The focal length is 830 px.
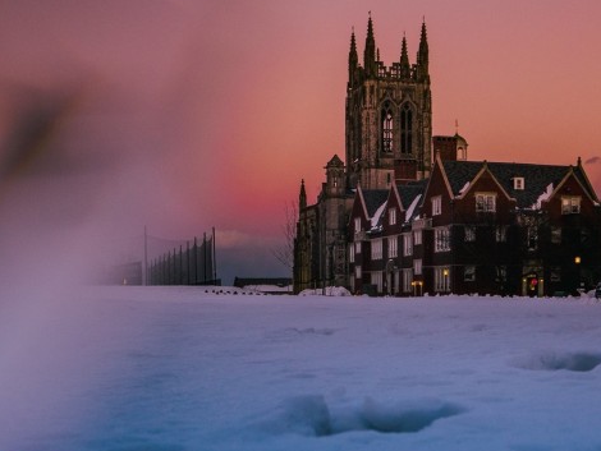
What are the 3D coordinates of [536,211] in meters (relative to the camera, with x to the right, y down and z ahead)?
(20.22, -1.18, 69.68)

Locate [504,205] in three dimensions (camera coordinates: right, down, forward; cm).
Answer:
(1783, -177, 7126)

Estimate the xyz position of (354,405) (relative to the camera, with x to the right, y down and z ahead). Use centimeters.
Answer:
(46, 151, 703)

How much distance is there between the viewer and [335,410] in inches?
271

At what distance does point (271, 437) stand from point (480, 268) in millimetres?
66332

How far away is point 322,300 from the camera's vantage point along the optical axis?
4450 cm

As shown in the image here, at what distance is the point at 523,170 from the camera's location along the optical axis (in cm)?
7608

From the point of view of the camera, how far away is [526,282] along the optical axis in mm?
71252

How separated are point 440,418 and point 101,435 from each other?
103 inches

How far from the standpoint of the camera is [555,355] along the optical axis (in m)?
10.6

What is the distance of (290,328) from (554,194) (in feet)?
191

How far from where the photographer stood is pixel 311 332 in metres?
16.7

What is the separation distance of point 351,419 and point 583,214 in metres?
68.5

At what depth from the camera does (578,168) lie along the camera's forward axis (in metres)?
74.2

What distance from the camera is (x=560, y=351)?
10.8 m

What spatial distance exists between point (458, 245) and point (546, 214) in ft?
26.3

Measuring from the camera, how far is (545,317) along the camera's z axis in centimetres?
2106
